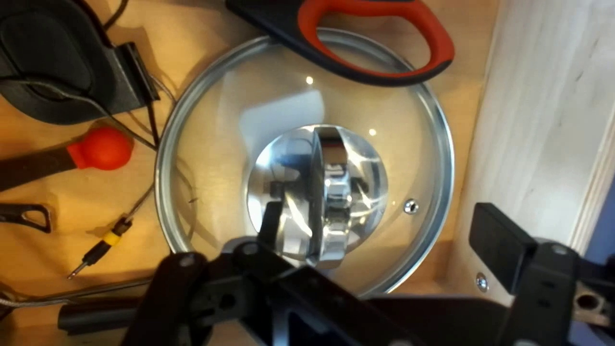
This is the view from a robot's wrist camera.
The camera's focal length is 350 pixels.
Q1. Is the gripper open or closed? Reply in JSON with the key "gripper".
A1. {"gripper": "open"}

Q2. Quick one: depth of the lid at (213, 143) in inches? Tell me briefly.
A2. Roughly 7.9 inches.

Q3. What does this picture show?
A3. A robot gripper's view of a transparent lid with a metal handle, lying on a wooden surface among cables and other household items.

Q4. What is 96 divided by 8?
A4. 96 divided by 8 is 12.

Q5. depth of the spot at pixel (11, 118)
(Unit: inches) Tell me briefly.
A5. The spot at pixel (11, 118) sits about 7.1 inches away.

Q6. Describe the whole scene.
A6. A round, clear lid with a metal rim and a shiny metal handle lies on a light wooden surface, with black gripper parts in front of it. An orange-red and black handle overlaps its top edge. To the left are black cables, a plug with a yellow band, and an object with a rounded red end.

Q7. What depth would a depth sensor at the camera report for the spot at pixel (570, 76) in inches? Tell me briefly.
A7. Depth: 6.3 inches.

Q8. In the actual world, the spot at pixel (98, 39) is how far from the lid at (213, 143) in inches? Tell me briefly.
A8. 2.9 inches

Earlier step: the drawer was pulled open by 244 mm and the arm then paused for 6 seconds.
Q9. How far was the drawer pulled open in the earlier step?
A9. 244 mm

